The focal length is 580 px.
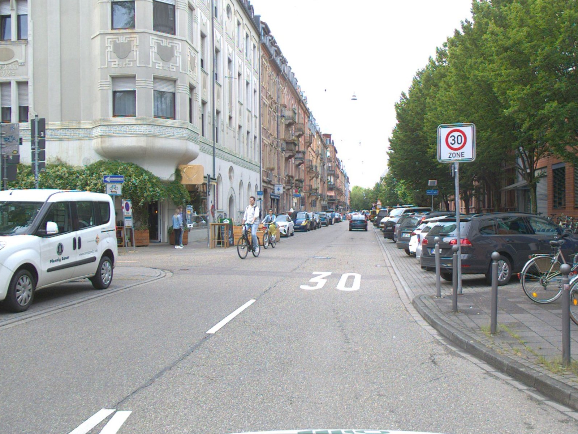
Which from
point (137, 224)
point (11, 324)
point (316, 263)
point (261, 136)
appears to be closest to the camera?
point (11, 324)

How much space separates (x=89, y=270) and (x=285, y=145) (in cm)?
5418

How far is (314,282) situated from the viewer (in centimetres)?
1353

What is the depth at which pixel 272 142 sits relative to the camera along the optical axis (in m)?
55.7

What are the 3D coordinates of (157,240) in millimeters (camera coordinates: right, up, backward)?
(-6319, -1078, -28311)

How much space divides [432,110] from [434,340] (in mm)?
29570

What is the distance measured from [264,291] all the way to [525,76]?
12.9 meters

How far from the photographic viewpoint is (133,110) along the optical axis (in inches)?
1039

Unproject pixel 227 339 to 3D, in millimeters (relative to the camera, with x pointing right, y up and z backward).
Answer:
(-754, -1431, -7184)

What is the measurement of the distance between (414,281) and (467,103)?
15.4 metres

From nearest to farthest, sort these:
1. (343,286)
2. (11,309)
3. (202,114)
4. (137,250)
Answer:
(11,309) → (343,286) → (137,250) → (202,114)

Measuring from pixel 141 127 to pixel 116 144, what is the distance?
4.40ft

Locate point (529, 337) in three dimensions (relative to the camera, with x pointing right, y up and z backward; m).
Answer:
(2.81, -1.34, -6.71)

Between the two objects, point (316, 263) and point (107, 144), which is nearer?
point (316, 263)

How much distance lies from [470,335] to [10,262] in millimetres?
6536

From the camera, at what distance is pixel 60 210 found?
1005 cm

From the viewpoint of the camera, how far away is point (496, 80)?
19726 millimetres

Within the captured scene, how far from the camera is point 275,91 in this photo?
193 feet

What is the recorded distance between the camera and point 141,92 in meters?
25.8

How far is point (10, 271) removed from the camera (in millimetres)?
8682

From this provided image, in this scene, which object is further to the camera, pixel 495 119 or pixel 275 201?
pixel 275 201

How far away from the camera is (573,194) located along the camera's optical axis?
30748 millimetres

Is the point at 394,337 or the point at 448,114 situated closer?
the point at 394,337
